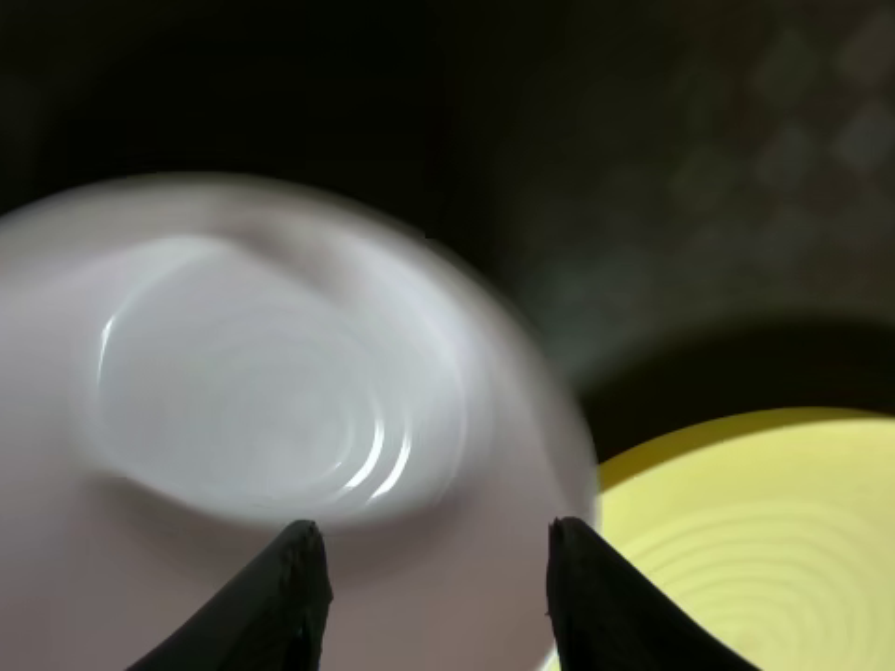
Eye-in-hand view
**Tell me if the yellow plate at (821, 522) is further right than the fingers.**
yep

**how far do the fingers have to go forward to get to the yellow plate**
51 millimetres

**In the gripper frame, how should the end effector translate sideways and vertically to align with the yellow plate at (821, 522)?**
105 millimetres to the right; 42 millimetres down

